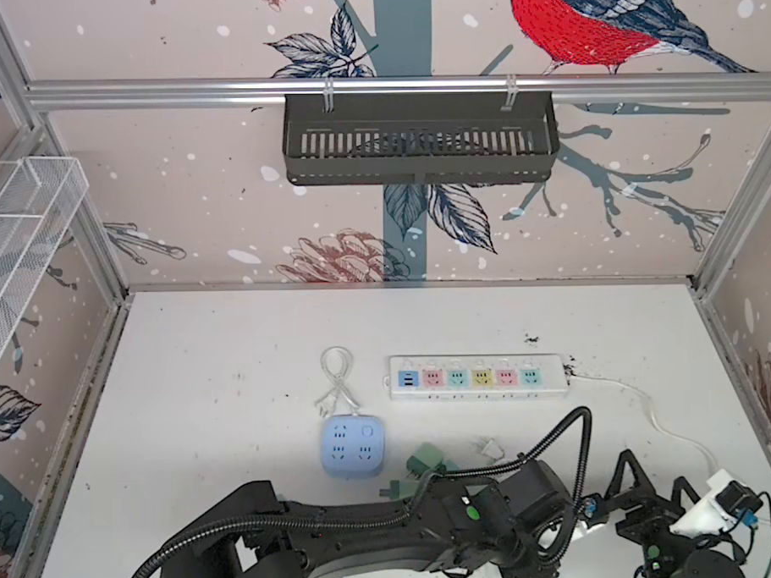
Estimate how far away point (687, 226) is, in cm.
118.1
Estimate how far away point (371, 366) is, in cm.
109.1
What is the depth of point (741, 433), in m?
1.017
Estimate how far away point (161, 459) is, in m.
0.996
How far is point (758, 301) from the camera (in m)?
1.126
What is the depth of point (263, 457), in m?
0.990
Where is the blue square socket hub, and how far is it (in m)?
(352, 444), 0.975 m
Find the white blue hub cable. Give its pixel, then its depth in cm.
(336, 360), 111.3 cm
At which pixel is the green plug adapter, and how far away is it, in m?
(428, 456), 0.979 m
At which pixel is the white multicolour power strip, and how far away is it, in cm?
(410, 377), 106.3 cm
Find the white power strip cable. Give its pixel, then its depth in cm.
(669, 434), 101.0 cm
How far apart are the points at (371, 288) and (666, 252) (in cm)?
59.5
